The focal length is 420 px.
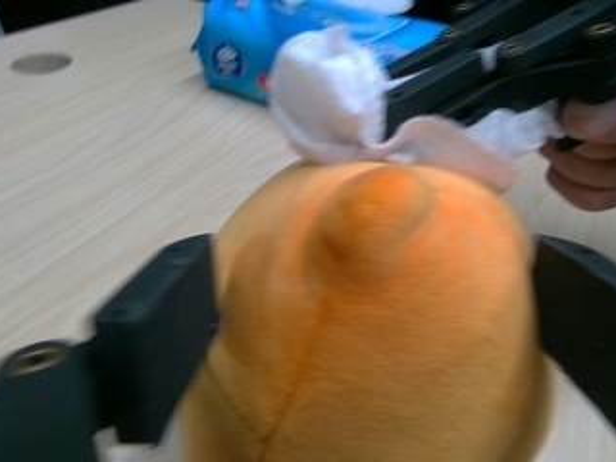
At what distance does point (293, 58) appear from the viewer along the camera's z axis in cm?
11.0

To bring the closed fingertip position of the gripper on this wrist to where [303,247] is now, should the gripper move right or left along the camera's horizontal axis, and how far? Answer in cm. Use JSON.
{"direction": "left", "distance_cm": 1.8}

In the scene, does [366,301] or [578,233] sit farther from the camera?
[578,233]

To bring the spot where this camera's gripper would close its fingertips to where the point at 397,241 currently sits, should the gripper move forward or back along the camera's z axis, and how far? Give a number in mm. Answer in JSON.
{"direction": "back", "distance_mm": 33}

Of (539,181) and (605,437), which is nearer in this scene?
(605,437)

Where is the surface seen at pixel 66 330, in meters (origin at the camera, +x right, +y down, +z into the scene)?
(-0.112, 0.046, 0.201)

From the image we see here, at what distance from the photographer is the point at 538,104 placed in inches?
4.92

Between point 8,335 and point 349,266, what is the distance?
0.19 meters

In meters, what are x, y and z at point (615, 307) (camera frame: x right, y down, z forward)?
(0.053, 0.013, 0.068)

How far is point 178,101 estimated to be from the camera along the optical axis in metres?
0.36

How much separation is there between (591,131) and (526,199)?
0.17 meters

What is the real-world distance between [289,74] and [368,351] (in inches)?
2.96

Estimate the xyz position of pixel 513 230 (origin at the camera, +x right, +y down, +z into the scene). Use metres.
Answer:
(0.047, 0.000, 0.093)

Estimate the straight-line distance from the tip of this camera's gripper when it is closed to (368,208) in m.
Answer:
0.03

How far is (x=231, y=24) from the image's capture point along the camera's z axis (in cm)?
33.8

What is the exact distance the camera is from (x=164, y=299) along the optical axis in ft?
0.23

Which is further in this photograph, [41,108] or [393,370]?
[41,108]

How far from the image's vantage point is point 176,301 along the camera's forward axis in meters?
0.07

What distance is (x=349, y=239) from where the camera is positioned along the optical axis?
8.4 centimetres

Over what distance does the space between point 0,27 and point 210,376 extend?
2.16 meters

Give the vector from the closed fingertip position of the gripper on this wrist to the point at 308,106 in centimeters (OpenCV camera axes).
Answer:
(-1.7, -4.2, 0.2)

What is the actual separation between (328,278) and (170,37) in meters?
0.46

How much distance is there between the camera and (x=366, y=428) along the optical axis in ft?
0.25

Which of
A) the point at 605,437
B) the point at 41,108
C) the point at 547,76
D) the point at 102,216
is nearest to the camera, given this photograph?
the point at 547,76

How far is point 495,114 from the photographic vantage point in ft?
0.41

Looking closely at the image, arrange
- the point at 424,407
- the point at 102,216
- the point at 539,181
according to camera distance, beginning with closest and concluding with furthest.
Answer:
the point at 424,407, the point at 102,216, the point at 539,181

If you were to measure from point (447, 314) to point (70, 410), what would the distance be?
61mm
